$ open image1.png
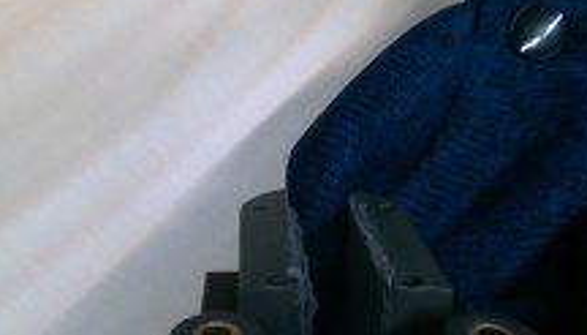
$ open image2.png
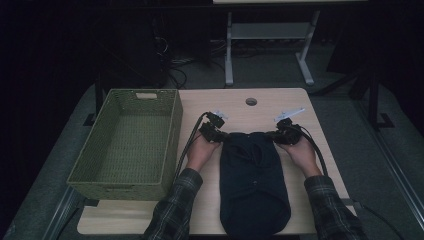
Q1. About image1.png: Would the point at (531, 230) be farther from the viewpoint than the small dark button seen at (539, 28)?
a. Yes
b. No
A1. b.

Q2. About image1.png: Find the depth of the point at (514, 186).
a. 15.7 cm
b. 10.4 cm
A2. b.

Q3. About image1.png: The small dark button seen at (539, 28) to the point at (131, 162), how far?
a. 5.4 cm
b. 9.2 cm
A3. b.

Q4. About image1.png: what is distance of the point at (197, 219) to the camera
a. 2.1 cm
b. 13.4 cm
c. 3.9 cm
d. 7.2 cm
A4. b.

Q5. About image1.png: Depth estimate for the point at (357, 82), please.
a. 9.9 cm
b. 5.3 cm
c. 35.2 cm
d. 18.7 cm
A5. a.

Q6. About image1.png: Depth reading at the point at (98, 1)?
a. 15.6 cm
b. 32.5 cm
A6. a.

